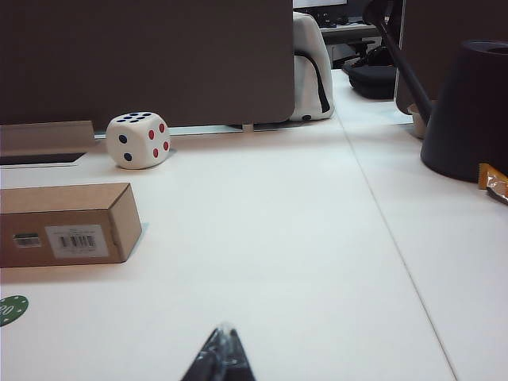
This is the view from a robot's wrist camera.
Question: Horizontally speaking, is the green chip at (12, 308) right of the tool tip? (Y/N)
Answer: N

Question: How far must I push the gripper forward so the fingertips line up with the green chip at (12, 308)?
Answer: 16.3 centimeters

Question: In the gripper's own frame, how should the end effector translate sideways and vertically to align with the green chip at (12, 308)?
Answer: left: 22.5 centimeters / down: 18.9 centimeters

